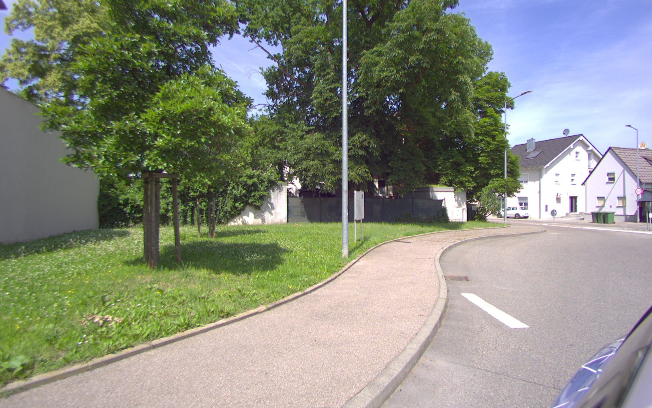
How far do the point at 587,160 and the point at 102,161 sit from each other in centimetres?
5185

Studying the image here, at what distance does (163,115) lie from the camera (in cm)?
484

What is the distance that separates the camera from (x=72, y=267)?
5.47 metres

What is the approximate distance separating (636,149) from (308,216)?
35569mm

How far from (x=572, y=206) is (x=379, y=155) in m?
36.3

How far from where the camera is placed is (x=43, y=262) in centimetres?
639

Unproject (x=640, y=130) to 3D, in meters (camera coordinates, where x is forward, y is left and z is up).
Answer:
(30.13, -28.53, 5.98)

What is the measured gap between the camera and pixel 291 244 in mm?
9266

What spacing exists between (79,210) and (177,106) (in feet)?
42.3

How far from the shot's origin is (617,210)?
30.2m

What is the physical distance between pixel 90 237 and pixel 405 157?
15.6m

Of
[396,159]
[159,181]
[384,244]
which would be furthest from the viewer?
[396,159]

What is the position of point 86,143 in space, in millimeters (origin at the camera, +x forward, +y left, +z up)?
(5077, 3536, 823)

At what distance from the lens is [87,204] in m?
15.2

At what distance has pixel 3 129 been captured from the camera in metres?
9.42

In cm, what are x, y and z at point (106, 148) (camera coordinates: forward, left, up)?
(478, 305, 70)

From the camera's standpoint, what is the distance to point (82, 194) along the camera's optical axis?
14561 millimetres

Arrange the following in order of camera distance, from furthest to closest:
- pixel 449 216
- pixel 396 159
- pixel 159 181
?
pixel 449 216 > pixel 396 159 > pixel 159 181

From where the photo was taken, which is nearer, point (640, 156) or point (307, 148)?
point (307, 148)

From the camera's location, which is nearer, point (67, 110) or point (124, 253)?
point (67, 110)

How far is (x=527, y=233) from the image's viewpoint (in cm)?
1770

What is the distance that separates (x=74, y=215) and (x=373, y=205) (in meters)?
14.7
